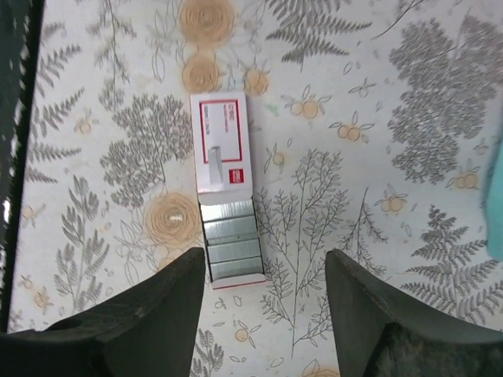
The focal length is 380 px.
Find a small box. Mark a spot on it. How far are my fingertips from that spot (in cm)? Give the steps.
Where the fingertips would meet: pixel (264, 257), depth ≈ 14.9 cm
Small box: pixel (223, 170), depth ≈ 25.8 cm
Ahead = object depth − fingertip depth = 25.8 − 14.9 = 10.9 cm
Right of the fingertips ≈ -2.9 cm
Down from the fingertips ≈ -4.6 cm
Total distance = √(ahead² + right² + down²) = √(10.9² + (-2.9)² + (-4.6)²) = 12.2 cm
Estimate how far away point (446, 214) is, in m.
0.280
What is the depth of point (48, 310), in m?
0.267
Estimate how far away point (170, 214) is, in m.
0.270
